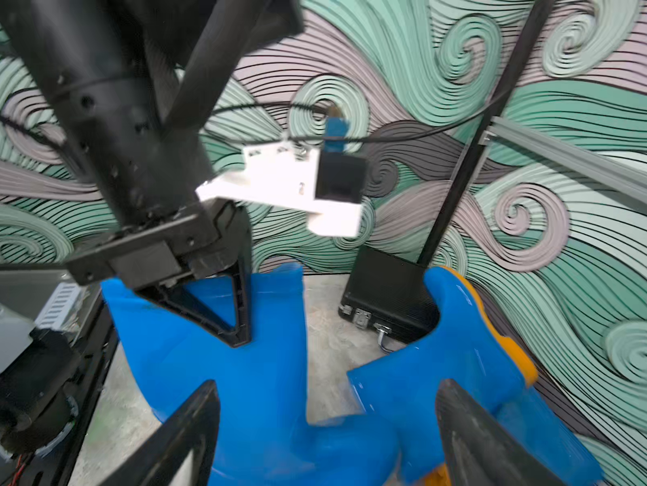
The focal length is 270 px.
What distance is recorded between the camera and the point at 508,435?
2.77 inches

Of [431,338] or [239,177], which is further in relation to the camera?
[431,338]

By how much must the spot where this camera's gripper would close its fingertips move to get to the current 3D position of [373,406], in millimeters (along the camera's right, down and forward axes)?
(74, 176, 312)

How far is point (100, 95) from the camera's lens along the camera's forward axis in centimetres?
11.2

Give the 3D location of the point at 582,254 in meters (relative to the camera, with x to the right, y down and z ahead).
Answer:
(0.448, 0.019, 0.473)

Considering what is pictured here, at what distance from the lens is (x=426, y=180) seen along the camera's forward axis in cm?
67.2

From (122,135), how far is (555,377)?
27.73 inches

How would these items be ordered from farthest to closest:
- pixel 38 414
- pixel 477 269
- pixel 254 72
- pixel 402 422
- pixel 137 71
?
pixel 477 269 > pixel 254 72 > pixel 402 422 > pixel 38 414 > pixel 137 71

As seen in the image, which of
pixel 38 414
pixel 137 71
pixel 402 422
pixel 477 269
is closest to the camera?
pixel 137 71

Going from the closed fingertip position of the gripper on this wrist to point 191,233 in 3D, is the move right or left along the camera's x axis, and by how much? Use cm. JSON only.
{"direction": "left", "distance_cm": 5.9}

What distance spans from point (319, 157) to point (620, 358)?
0.58 meters

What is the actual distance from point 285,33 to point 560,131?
608 mm

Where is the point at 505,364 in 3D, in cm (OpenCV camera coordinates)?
(30.3, 18.9, 45.8)

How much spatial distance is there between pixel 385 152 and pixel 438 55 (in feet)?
0.62

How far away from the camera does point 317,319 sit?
0.57 m

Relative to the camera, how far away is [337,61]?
1.617 feet

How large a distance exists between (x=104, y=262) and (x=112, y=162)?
0.04 metres

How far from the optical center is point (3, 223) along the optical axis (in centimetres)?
48.5

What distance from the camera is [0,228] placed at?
488 millimetres

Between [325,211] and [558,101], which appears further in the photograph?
[558,101]

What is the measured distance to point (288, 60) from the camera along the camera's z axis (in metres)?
0.47

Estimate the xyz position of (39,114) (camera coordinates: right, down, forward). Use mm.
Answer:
(-454, -190, 430)

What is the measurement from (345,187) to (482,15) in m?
0.58

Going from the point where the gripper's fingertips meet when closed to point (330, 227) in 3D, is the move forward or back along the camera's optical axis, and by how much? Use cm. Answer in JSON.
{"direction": "forward", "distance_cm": 7.1}

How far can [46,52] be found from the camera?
0.345ft

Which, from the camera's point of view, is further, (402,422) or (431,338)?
(431,338)

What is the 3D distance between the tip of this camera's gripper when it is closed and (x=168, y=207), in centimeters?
10.7
